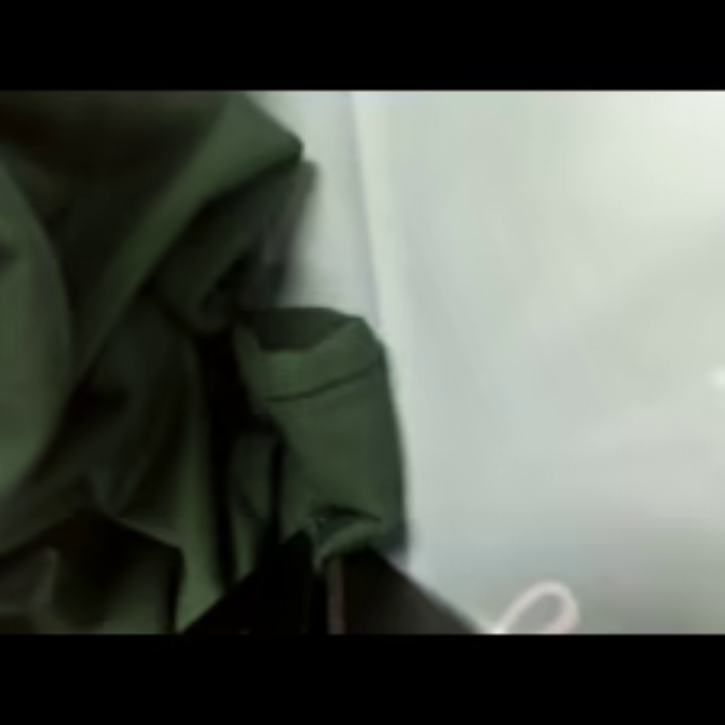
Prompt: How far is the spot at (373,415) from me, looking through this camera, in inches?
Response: 5.6 inches

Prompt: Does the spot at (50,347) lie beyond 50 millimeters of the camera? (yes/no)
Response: yes

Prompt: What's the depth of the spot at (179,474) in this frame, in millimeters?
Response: 152 millimeters

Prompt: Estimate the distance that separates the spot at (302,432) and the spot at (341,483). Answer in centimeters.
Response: 1.2 centimeters

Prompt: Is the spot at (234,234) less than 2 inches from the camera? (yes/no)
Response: no

